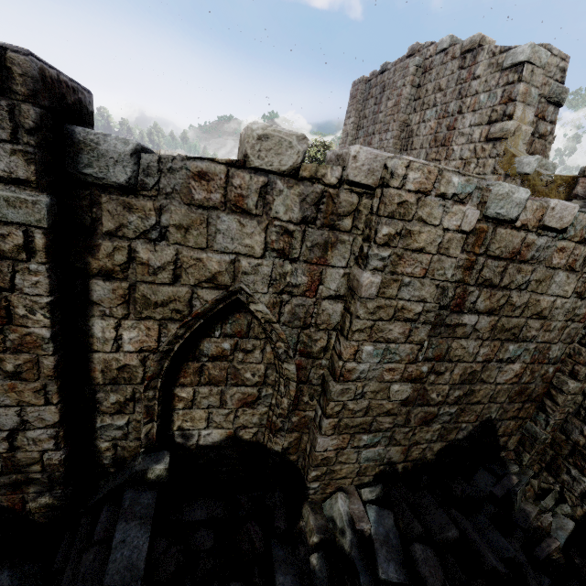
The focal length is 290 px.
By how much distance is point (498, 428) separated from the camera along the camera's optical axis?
634 cm

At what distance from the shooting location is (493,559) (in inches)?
171

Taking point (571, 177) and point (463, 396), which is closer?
point (463, 396)

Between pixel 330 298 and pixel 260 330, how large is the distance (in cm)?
113

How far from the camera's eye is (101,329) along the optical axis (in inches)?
135

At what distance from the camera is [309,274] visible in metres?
3.85

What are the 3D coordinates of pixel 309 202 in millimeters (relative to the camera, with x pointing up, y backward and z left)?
(1079, -3506, -192)

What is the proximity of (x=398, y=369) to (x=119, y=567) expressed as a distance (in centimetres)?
407

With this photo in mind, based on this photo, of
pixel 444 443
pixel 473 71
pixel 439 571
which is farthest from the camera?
pixel 473 71

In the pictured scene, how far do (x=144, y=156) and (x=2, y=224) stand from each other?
53.3 inches

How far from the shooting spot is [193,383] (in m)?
4.32

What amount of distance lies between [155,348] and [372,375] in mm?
3013

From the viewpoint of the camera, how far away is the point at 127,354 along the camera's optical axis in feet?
11.9

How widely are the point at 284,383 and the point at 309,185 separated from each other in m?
2.82

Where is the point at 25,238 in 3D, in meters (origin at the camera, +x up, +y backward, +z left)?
(0.49, -2.63, 2.41)

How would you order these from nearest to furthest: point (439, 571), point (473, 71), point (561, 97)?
point (439, 571) < point (561, 97) < point (473, 71)

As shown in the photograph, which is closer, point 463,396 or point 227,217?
point 227,217

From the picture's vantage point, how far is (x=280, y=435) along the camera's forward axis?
4.76 m

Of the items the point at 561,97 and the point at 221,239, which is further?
the point at 561,97

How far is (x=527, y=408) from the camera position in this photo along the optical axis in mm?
6363

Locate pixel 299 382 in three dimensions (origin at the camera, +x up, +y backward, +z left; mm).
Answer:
(-1360, -4465, -105)

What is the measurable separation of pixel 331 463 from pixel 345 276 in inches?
123

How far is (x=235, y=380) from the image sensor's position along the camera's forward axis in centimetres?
449
